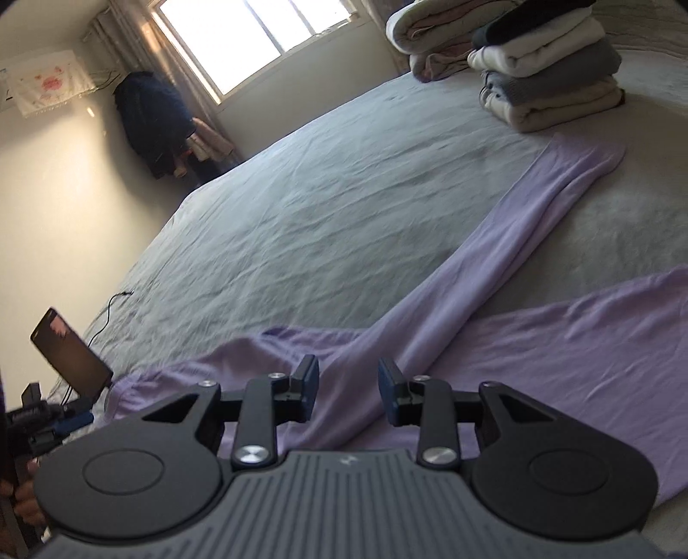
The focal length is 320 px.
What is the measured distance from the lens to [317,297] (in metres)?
0.305

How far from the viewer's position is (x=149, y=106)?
1.836 meters

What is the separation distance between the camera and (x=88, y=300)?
4.787ft

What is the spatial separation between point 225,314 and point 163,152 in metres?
2.349

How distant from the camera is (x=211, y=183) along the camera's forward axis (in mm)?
1679

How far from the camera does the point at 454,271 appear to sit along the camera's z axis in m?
0.225

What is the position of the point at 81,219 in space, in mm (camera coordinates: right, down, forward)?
(-1720, -434, 1524)

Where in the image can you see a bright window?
(254, 38)

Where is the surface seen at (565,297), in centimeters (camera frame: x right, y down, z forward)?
(13.3, 0.7, 16.1)

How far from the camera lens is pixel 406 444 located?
0.513 ft

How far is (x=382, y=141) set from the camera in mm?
574

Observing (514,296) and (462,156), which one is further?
(462,156)

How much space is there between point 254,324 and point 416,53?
3.140 feet

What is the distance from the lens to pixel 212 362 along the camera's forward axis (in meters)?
0.313

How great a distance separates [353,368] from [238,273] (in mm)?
310

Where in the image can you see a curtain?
(171,64)

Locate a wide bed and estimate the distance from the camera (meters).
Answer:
[326,206], 0.465 meters

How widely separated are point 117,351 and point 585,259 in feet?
2.494

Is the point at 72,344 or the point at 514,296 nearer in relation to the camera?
the point at 514,296

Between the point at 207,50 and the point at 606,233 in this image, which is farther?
the point at 207,50
